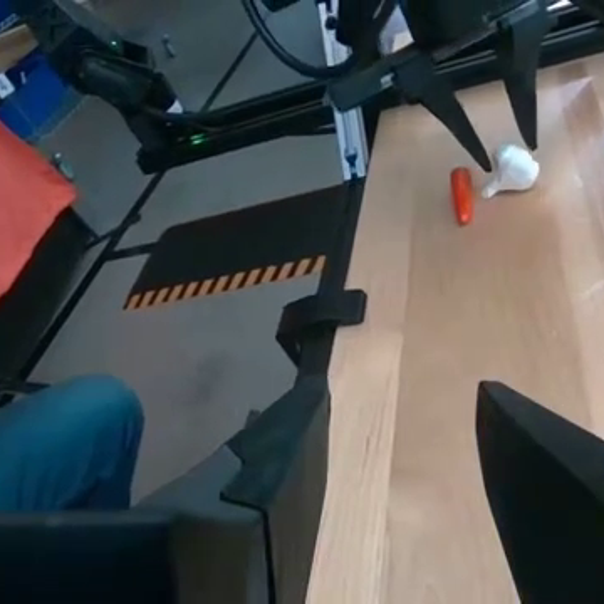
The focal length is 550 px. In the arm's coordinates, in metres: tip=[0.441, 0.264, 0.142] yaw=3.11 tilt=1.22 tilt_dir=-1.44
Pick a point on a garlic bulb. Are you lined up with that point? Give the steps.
Garlic bulb: pixel (515, 173)
Where the gripper would land if lowered straight down: below the image
Gap right in the image ≈ 0.049 m
Gap up in the image ≈ 0.258 m
Image right, in the arm's axes = (cos(yaw), sin(yaw)) = (cos(3.11), sin(3.11)) = (-1.000, 0.032)
Image up, in the arm's axes = (-sin(yaw), cos(yaw)) = (-0.032, -1.000)
Move = gap right · image right + gap up · image up = 0.049 · (-1.000, 0.032) + 0.258 · (-0.032, -1.000) = (-0.057, -0.256) m
Goal = tip + move = (0.441, 0.264) + (-0.057, -0.256) = (0.384, 0.008) m
Length of the move = √((-0.057)² + (-0.256)²) = 0.262 m
Lined up (within 0.02 m)? 0.262 ≥ 0.02, so no
